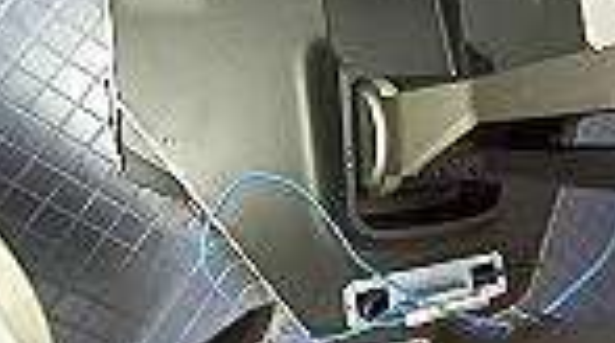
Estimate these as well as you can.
Distance of the dark tiled floor at [39, 181] from the lens? (in centimeters) Leave out the unit.
58.0
How far away does pixel [340, 140] sit from the point where this was shot? (in centimeters) Leave out the unit.
41.9
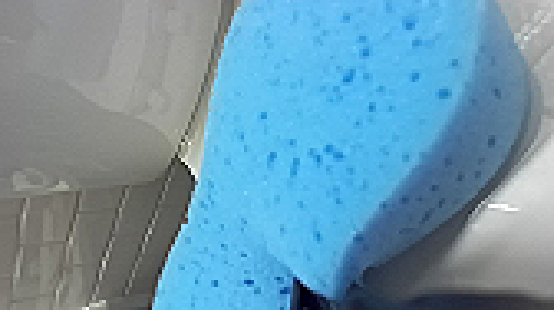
Distance of pixel [64, 31] from the lens? (in centimeters) Leave out the unit.
26.1
How far away does pixel [126, 140] sit from the point where this was shot? (in centimeters) Leave out the unit.
34.2
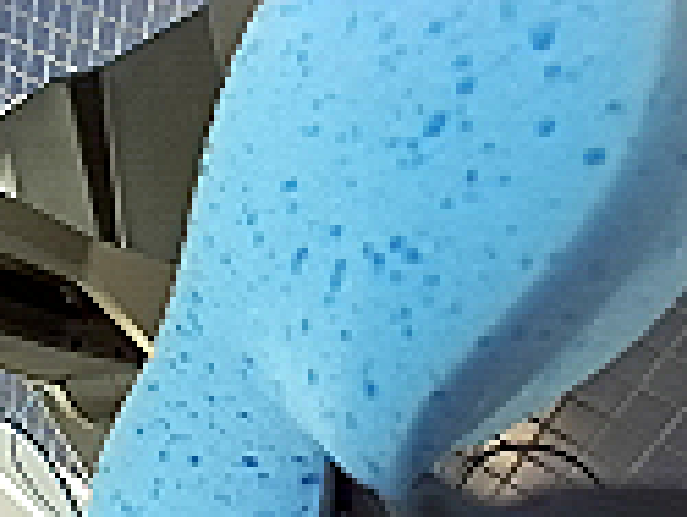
Distance of pixel [134, 123] from the lens? (in centimeters) Leave out the unit.
49.1
How far away does pixel [57, 140] sit from the point where this was shot? (in centimeters) Leave out the unit.
48.5
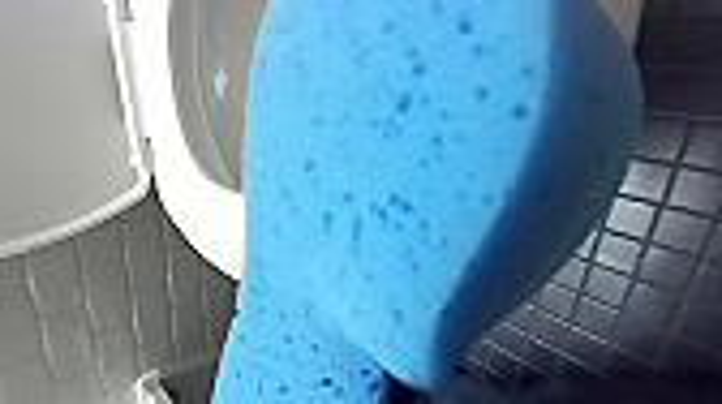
Distance of pixel [83, 79] from the lens? (in centimeters) Leave out the unit.
50.6
How far away does pixel [88, 251] sit from the point where this was shot? (in centimeters) Leave out the unit.
73.8
